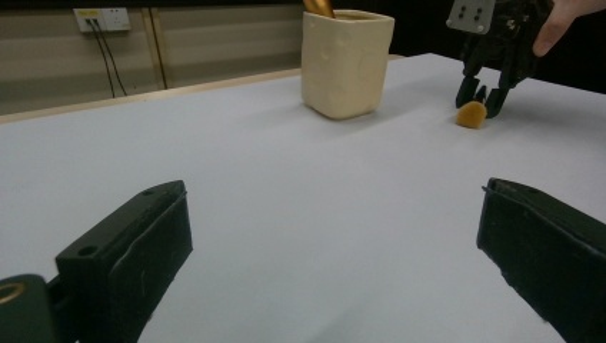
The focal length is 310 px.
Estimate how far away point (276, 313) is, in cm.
16.5
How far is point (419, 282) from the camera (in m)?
0.186
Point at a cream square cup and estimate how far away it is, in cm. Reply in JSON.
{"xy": [346, 40], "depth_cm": 31.1}
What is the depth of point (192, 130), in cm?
33.3
